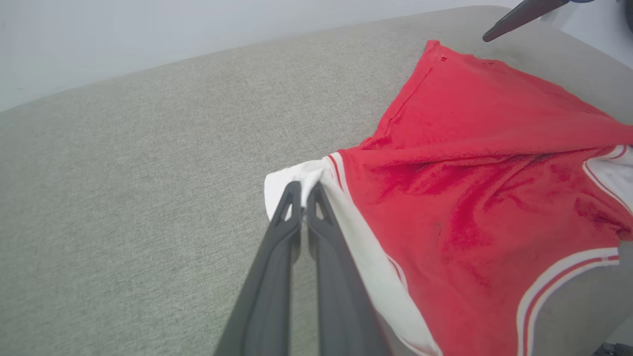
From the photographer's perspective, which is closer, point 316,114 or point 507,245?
point 507,245

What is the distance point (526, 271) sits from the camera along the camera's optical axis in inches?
7.45

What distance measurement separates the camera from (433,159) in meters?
0.22

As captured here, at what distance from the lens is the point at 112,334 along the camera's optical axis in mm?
153

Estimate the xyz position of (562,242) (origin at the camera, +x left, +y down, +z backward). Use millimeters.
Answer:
(-209, 62, -197)

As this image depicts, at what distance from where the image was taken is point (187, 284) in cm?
17.2

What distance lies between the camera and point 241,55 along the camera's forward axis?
0.36 meters

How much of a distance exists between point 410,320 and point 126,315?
19.4cm

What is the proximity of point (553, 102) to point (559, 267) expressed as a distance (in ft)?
0.70

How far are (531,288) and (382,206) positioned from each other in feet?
0.43

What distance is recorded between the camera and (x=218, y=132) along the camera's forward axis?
0.26 m

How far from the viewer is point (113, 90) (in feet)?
1.04

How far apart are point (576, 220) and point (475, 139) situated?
110 mm

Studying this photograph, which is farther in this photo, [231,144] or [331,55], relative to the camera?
[331,55]

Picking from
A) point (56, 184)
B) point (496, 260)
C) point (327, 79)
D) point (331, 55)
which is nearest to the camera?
point (496, 260)

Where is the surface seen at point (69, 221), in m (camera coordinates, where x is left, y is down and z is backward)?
(0.210, 0.045, -0.196)

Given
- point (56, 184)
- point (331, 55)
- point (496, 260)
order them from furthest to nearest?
point (331, 55)
point (56, 184)
point (496, 260)

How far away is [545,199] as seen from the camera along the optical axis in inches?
8.49

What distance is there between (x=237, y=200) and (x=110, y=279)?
0.11 m

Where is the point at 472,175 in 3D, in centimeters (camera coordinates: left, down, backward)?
(-14.5, 0.6, -22.5)

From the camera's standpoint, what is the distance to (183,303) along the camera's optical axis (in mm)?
166

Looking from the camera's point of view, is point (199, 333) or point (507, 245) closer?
point (199, 333)

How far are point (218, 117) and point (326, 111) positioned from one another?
12.0 centimetres
